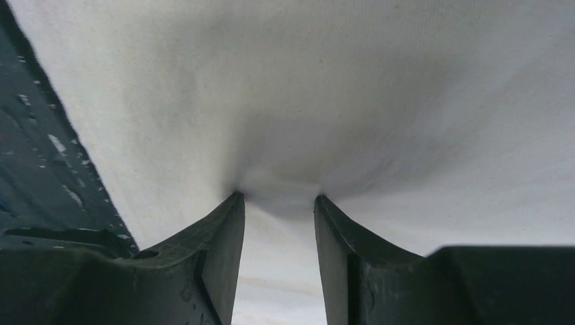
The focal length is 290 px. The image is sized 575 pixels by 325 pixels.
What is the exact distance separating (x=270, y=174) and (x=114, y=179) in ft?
0.251

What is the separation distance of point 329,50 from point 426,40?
0.084 feet

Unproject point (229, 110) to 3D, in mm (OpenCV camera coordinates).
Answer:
(-19, -19, 101)

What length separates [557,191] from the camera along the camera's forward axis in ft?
0.422

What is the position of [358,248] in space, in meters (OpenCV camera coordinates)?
(0.020, 0.022, 0.079)

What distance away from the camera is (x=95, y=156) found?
5.01 inches

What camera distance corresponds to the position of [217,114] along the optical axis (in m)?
0.103

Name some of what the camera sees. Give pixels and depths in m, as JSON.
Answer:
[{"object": "cloth", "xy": [305, 89], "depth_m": 0.093}]

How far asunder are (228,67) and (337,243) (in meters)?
0.062

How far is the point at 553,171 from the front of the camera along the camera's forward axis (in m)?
0.118

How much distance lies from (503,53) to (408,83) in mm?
25

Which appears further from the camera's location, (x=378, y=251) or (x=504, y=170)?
(x=504, y=170)

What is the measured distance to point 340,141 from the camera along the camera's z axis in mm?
111

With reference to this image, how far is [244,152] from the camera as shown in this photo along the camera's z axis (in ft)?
0.389

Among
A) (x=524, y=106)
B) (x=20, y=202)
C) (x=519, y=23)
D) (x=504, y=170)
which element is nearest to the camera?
(x=519, y=23)

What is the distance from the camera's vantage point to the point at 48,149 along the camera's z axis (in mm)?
126

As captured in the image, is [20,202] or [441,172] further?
[20,202]

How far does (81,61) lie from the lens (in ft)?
0.291
